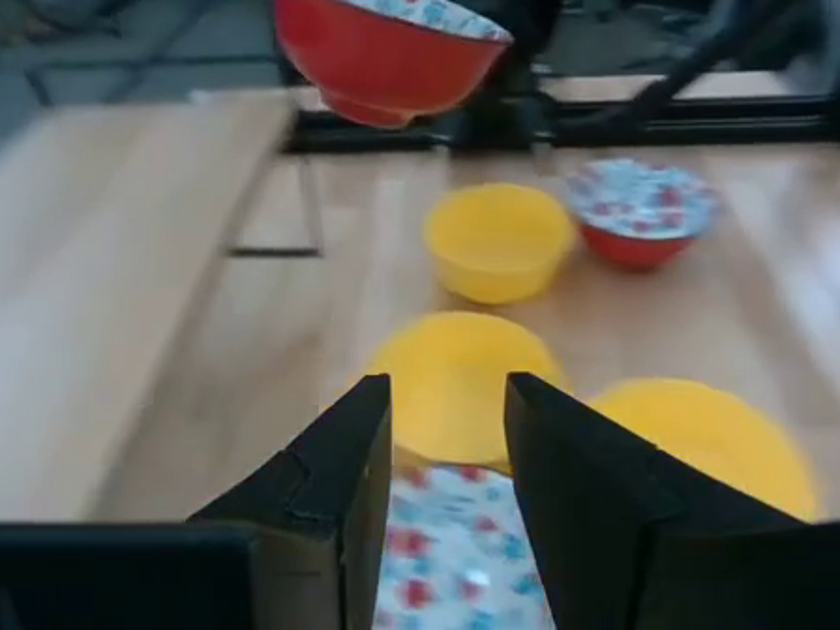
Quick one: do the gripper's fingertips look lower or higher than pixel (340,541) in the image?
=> Higher
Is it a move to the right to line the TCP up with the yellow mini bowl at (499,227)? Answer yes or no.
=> Yes
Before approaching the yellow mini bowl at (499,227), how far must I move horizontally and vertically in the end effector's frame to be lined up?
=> 7.8 cm to the right, 6.9 cm down
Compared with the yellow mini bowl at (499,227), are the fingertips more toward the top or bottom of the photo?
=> Bottom
